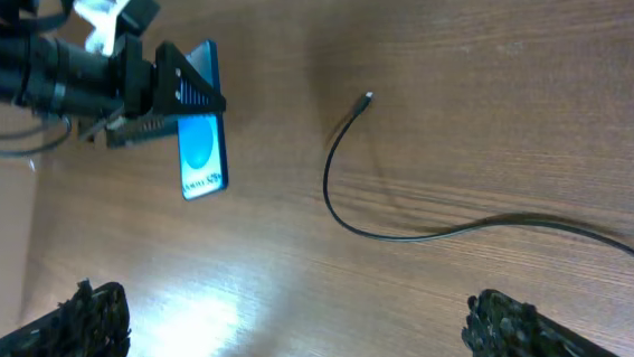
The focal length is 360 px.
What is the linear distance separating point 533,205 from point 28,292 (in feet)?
3.278

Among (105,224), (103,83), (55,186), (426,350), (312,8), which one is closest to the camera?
(103,83)

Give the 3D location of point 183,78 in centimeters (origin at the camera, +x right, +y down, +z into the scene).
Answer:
(-11.6, -8.6, 30.9)

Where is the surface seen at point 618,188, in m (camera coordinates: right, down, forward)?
(0.237, 0.008, 0.292)

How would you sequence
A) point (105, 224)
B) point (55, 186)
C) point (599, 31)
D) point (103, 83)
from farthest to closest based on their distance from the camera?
point (55, 186)
point (105, 224)
point (599, 31)
point (103, 83)

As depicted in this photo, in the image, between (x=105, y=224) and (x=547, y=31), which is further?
(x=105, y=224)

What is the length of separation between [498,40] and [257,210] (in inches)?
13.01

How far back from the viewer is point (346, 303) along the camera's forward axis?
402 mm

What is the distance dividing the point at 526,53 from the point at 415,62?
101 millimetres

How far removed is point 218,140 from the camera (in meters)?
0.348

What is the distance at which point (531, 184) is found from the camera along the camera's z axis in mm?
321

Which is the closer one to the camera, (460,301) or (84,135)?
(84,135)

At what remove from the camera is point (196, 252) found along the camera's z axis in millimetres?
530

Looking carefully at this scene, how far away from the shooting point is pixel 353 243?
0.403m

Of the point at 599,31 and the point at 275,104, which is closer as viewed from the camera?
the point at 599,31

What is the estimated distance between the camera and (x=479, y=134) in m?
0.346

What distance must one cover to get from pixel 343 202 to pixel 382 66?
0.157 metres

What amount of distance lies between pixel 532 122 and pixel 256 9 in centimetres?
38.3

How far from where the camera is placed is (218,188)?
1.118 feet

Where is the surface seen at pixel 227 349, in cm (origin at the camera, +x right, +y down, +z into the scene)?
(-12.0, 22.9, 48.4)

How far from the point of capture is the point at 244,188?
0.492m

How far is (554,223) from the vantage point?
1.017 feet

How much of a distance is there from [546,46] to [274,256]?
1.181ft
